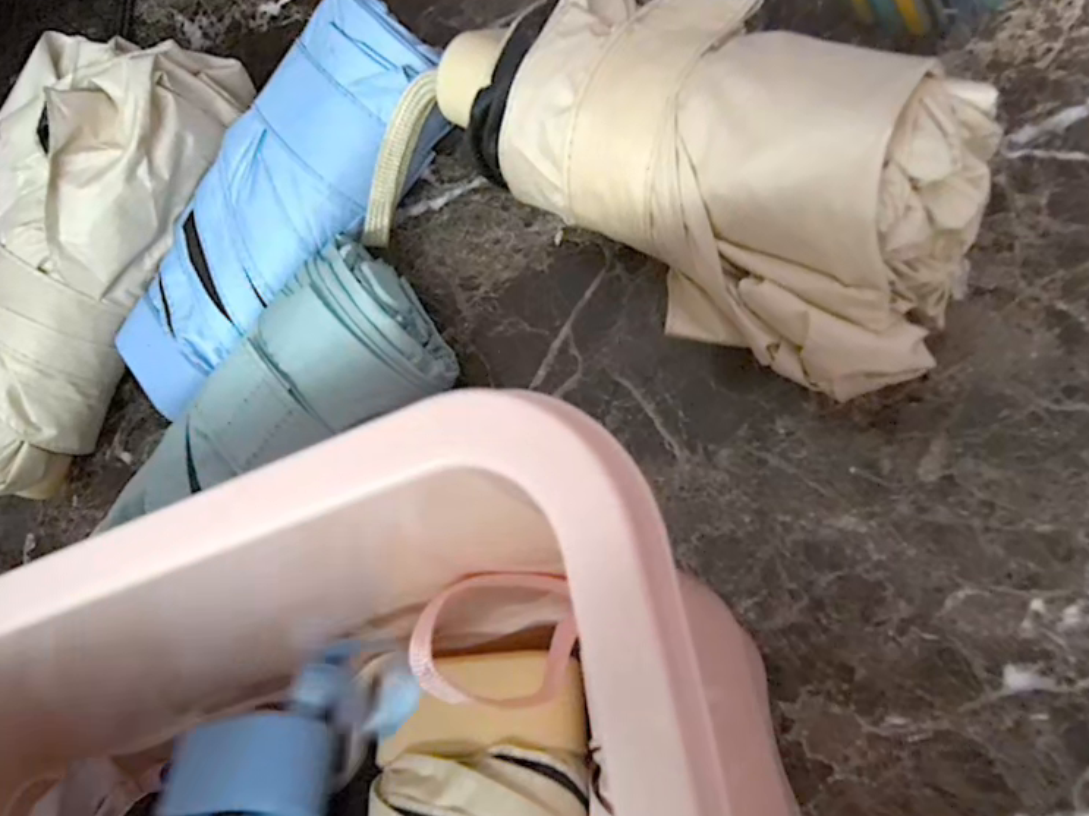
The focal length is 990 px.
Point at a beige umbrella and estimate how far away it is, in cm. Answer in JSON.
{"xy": [768, 157], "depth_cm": 24.2}
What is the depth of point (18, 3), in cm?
50.1
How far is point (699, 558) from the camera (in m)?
0.288
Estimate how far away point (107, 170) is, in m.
0.336
